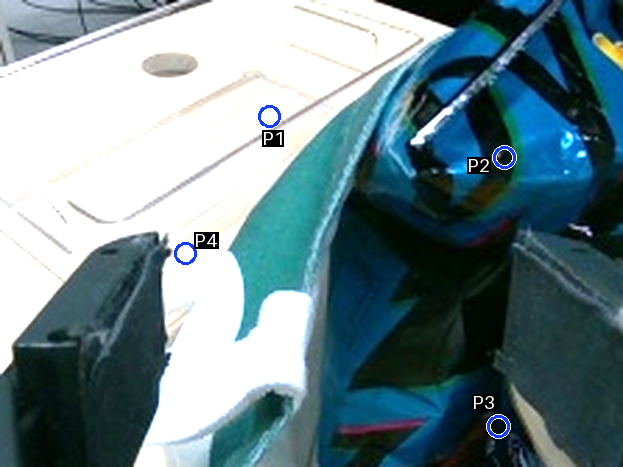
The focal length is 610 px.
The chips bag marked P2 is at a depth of 14cm.
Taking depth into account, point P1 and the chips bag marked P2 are 34cm apart.
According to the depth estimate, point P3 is 17cm from the camera.
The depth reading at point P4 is 35cm.
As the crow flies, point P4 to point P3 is 22cm.
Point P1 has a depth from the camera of 47cm.
